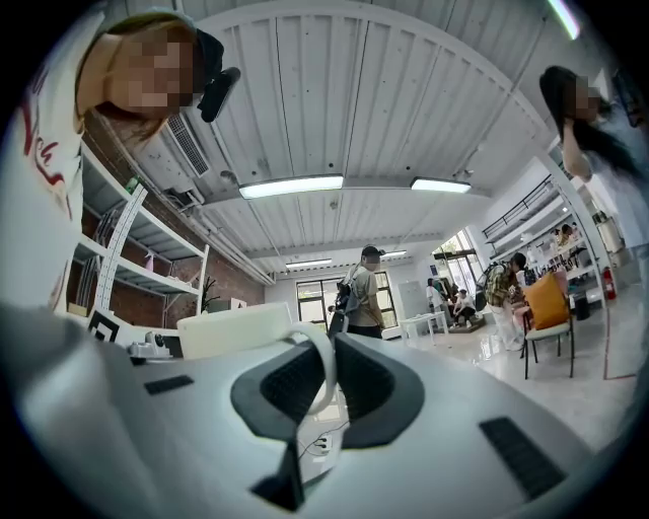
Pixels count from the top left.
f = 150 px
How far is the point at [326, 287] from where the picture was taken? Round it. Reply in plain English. Along the camera's viewing axis, the point at [326, 287] is 5.1 m out.
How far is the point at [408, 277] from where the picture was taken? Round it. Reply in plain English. The picture puts the point at [408, 277] at a depth of 5.1 m.
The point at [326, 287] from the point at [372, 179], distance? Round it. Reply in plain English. Going straight from the point at [326, 287] to the point at [372, 179] covers 3.8 m.
